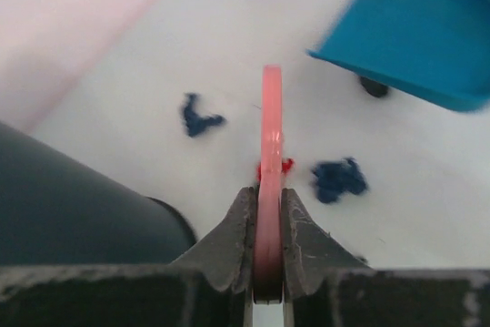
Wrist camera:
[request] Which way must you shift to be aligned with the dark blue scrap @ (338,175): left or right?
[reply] right
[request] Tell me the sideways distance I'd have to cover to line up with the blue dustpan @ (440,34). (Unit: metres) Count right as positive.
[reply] +0.103
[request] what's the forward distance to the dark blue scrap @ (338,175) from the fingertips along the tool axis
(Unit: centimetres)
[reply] 14.1
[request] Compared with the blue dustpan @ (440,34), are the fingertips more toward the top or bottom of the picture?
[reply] bottom
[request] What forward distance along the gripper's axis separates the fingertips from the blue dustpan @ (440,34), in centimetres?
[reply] 12.7
